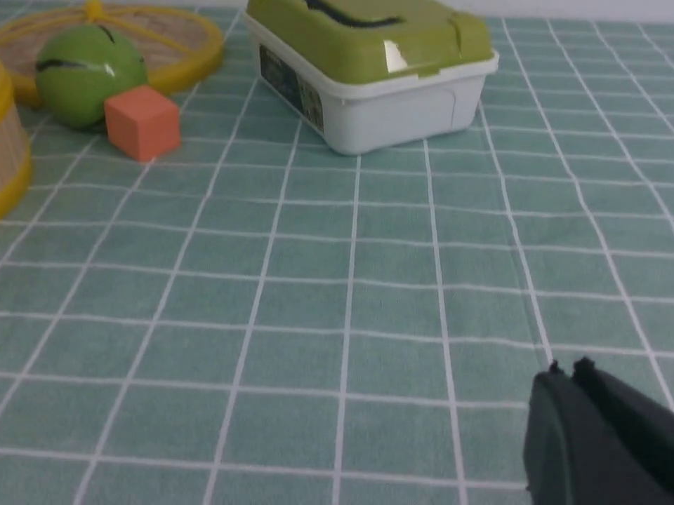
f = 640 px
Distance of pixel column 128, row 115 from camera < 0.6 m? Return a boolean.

true

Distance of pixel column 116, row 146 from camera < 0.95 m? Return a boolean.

true

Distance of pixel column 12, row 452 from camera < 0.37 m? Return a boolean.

true

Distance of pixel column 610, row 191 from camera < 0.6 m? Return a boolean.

true

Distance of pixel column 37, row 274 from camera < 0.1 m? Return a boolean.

false

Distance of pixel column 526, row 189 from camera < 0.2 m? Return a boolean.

false

